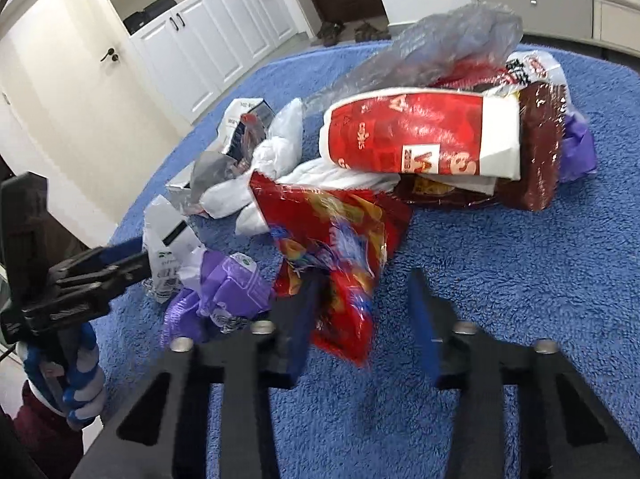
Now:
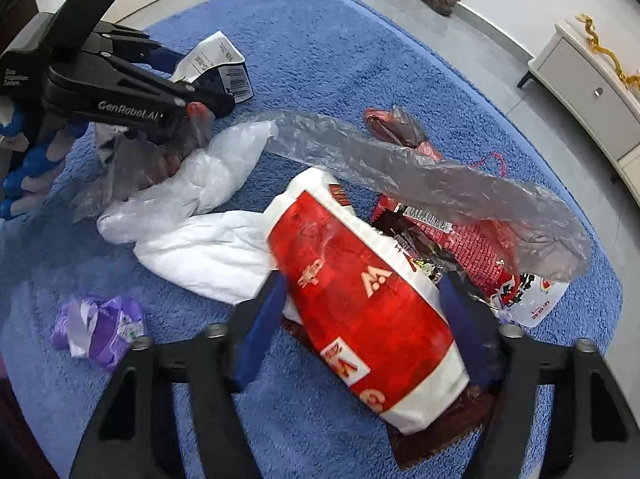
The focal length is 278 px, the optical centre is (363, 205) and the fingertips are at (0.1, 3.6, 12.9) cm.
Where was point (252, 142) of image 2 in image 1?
[293, 112]
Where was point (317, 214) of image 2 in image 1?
[346, 109]
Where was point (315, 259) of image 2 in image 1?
[359, 124]
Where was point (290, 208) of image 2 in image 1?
[330, 123]
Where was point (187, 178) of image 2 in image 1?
[261, 160]
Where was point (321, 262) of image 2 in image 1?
[363, 122]
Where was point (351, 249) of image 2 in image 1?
[374, 104]
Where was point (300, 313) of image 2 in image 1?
[372, 165]
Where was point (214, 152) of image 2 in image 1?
[271, 135]
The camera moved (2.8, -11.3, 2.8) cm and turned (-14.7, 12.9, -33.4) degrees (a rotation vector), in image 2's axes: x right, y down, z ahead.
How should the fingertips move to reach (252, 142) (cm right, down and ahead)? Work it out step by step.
In image 1: (293, 112)
Lens distortion: small
With the camera's turn undone = (293, 112) rotated by (14.7, -12.9, 33.4) degrees = (311, -33)
Disparity in y = -33 - 142 = -175 px
Pixels from centre = -33 - 205 = -238 px
Depth = (focal length * move down - pixels from centre * move ahead) / disparity = (278 * (-11.3) - (-238) * 2.8) / (-175) = (-3141.4 - (-666.4)) / (-175) = -2475 / (-175) = 14.1 cm
Right of the camera ≈ -6.1 cm
Down from the camera ≈ -3.5 cm
Offset = (right, down, depth) - fingertips = (-6.1, -3.5, 14.1) - (0.1, 3.6, 12.9) = (-6.2, -7.1, 1.2) cm
Is that point where the fingertips would close? no
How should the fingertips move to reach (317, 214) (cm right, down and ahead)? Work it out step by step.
In image 1: (346, 109)
Lens distortion: small
With the camera's turn undone = (346, 109) rotated by (14.7, -12.9, 33.4) degrees = (366, 9)
Disparity in y = 9 - 214 = -205 px
Pixels from centre = 9 - 205 = -196 px
Depth = (focal length * move down - pixels from centre * move ahead) / disparity = (278 * (-11.3) - (-196) * 2.8) / (-205) = (-3141.4 - (-548.8)) / (-205) = -2592.6 / (-205) = 12.6 cm
Right of the camera = (x - centre x) * depth / focal length = (317 - 363) * 12.6 / 278 = -2.1 cm
Down from the camera = (y - centre y) * depth / focal length = (214 - 205) * 12.6 / 278 = 0.4 cm
Offset = (right, down, depth) - fingertips = (-2.1, 0.4, 12.6) - (0.1, 3.6, 12.9) = (-2.2, -3.2, -0.3) cm
Is that point where the fingertips would close? no
